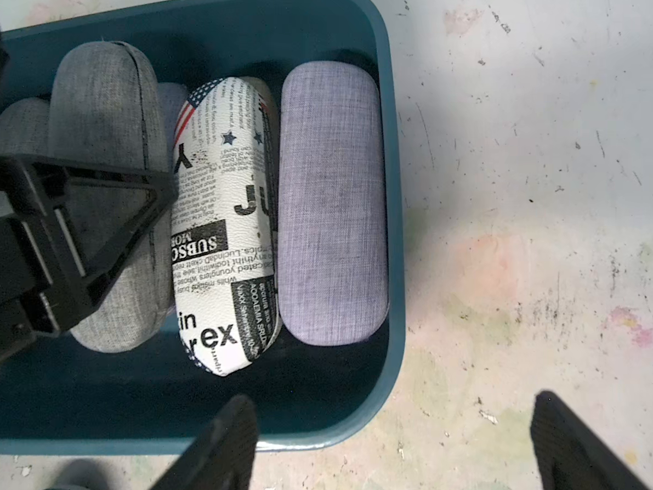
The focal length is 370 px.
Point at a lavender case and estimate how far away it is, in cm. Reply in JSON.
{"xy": [335, 210], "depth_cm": 20.4}
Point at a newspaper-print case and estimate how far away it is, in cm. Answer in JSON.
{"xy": [226, 222], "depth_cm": 20.8}
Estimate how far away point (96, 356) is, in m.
0.275
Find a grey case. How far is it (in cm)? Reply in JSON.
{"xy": [104, 130], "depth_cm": 20.8}
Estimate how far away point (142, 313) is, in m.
0.216
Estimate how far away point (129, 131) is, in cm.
21.3
